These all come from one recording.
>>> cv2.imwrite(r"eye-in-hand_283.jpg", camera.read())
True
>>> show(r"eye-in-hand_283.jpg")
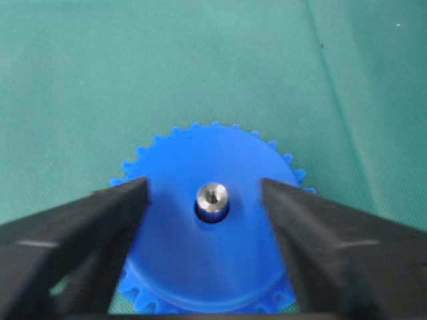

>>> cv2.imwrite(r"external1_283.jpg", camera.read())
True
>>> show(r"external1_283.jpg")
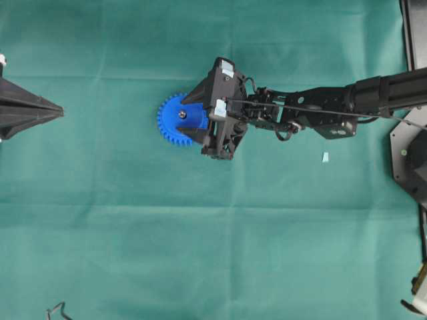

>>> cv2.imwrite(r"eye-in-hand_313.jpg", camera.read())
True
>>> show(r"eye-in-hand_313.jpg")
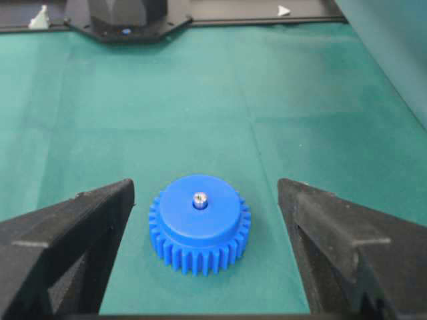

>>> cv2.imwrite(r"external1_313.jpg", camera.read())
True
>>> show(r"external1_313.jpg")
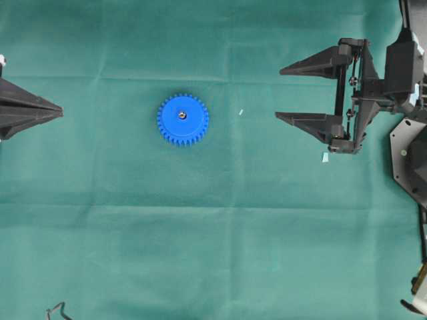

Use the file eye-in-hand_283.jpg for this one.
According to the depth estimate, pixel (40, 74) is 0.222m from the camera.
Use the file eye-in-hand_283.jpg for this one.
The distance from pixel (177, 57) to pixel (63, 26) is 0.066m.
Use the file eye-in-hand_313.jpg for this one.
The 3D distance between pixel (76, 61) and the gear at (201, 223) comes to 0.326m.
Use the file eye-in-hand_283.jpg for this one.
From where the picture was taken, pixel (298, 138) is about 0.209m away.
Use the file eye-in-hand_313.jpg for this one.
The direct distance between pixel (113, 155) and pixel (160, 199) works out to 0.120m.
